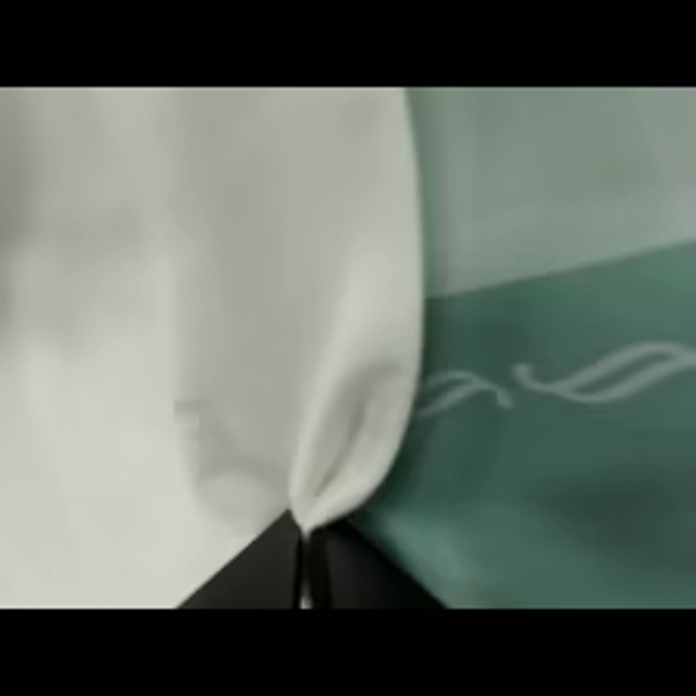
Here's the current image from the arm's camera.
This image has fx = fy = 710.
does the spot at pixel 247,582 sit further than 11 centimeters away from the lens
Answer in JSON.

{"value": true}

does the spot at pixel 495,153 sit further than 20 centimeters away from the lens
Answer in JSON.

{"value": false}

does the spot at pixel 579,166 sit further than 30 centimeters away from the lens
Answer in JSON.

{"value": false}

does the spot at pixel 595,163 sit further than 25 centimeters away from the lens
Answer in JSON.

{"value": false}

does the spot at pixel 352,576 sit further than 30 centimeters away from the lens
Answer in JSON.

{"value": false}

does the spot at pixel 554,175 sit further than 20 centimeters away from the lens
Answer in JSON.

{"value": false}

